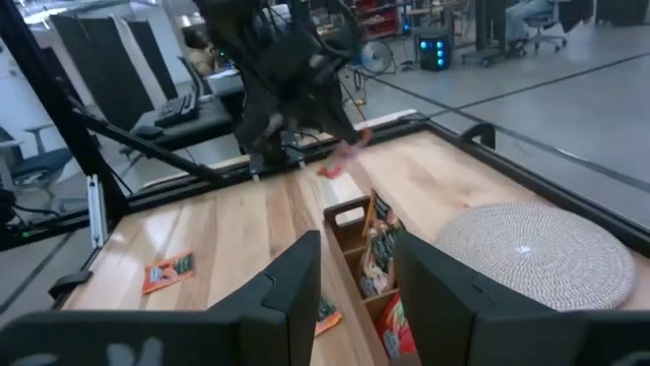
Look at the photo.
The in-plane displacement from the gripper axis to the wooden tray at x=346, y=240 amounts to 1.9 cm to the right and 17.9 cm down.
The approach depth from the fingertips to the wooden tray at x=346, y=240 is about 31.0 cm.
